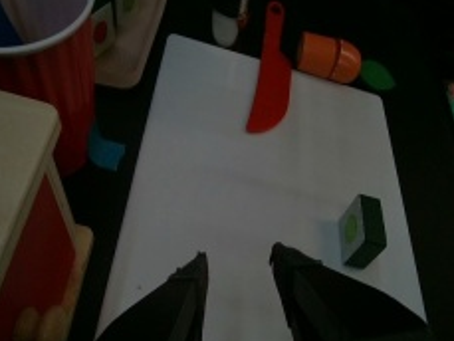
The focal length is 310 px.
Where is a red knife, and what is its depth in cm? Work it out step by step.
Pixel: (270, 106)
Endpoints: (260, 66), (290, 71)
Size in pixels = sqrt((290 - 260)**2 + (71 - 66)**2) = 30 px
Actual size ~ 3.5 cm
Distance = focal length * actual size / size in pixels = 310 * 3.5 / 30 = 36.2 cm
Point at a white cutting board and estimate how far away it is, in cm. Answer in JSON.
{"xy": [201, 183], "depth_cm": 27.7}
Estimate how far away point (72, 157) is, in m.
0.244
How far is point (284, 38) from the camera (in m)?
0.389
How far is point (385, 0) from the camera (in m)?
0.480
